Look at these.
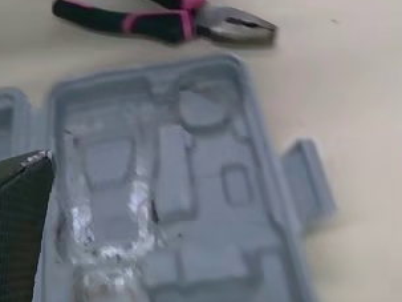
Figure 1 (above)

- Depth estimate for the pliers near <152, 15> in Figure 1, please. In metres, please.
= 0.332
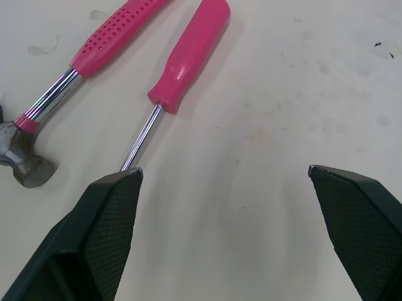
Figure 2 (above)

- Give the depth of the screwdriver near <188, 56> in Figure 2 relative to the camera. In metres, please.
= 0.155
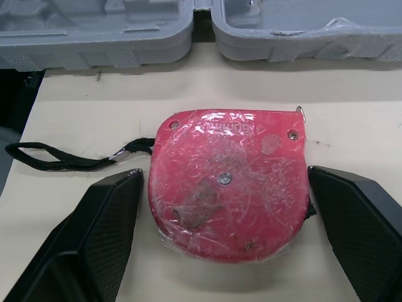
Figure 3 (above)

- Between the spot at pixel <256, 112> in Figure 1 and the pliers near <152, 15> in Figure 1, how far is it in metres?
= 0.100
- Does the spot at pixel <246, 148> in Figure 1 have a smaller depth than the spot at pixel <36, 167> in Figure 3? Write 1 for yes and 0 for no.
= 0
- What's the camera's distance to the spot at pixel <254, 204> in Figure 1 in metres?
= 0.265
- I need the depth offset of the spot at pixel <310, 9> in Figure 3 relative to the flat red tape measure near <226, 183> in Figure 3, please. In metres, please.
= 0.046
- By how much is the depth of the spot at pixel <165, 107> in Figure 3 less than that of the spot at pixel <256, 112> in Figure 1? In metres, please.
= 0.176
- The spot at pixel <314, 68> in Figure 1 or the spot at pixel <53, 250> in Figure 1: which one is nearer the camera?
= spot at pixel <53, 250> in Figure 1
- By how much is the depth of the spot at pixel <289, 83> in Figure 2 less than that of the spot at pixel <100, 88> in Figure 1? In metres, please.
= 0.144
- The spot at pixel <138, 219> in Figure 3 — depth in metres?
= 0.098
